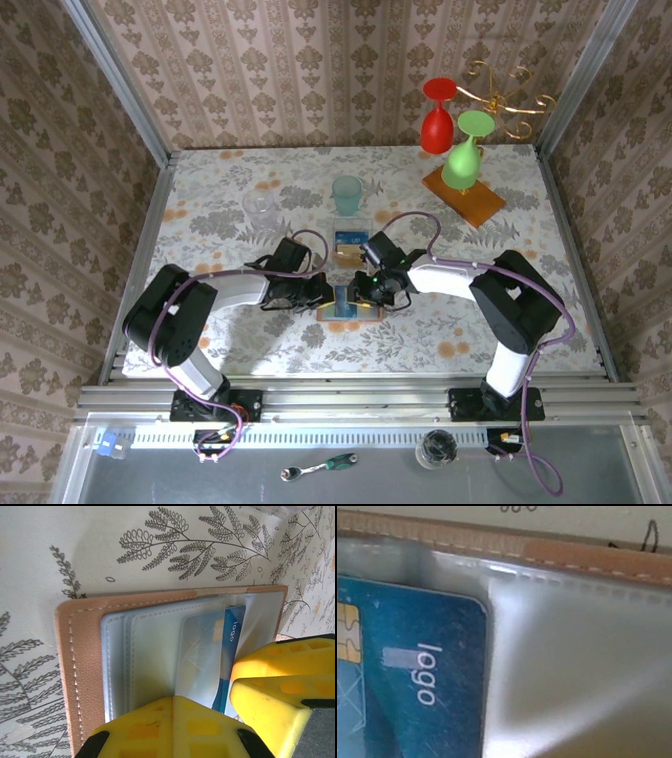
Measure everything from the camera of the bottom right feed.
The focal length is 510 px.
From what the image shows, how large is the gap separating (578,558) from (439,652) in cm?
2.8

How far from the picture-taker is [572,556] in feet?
0.250

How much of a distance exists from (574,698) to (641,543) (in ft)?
0.084

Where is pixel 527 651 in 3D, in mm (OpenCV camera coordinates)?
(3, 3, 83)

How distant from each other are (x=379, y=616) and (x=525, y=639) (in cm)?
2.6

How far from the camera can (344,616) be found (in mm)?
91

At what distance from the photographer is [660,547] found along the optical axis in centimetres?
7.2

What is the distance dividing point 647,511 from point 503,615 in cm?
2.5

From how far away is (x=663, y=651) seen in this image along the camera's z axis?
7.7 cm

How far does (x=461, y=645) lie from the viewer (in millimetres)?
85

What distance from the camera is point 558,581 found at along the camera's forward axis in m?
0.078

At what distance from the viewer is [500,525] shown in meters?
0.079

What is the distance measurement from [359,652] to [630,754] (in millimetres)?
49

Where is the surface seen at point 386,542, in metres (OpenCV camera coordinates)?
(-0.020, -0.015, 0.085)

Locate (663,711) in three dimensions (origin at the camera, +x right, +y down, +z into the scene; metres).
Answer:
(0.023, 0.012, 0.079)

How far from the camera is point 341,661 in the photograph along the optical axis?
9.5cm

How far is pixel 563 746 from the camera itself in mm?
86
